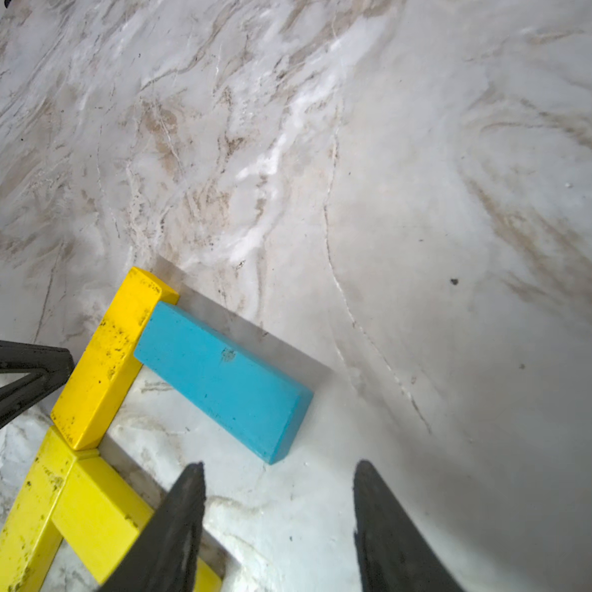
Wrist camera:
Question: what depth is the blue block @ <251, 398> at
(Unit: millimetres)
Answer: I'd say 138 millimetres.

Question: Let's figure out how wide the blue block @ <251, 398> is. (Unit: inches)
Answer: That'd be about 1.2 inches.

